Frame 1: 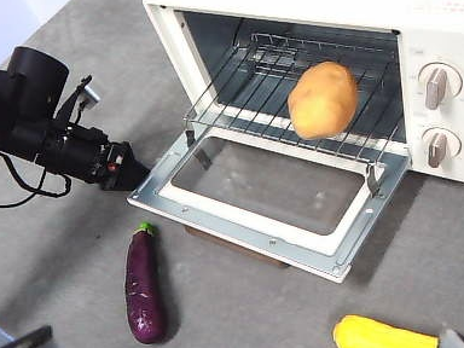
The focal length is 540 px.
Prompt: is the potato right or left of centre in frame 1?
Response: right

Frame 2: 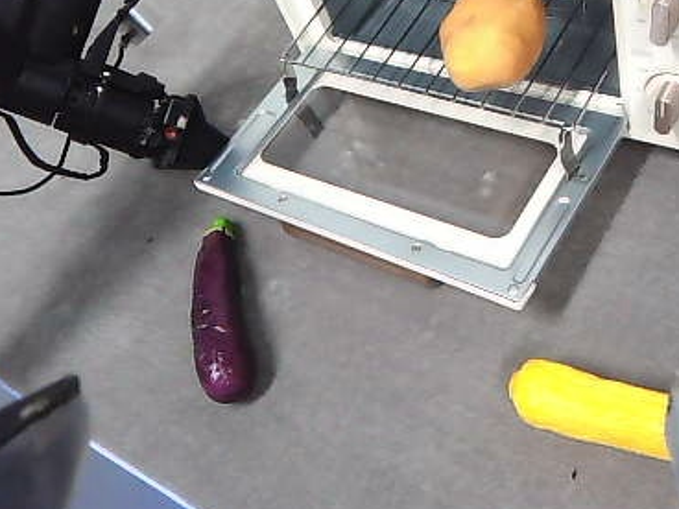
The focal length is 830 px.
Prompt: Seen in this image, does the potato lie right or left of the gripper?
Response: right

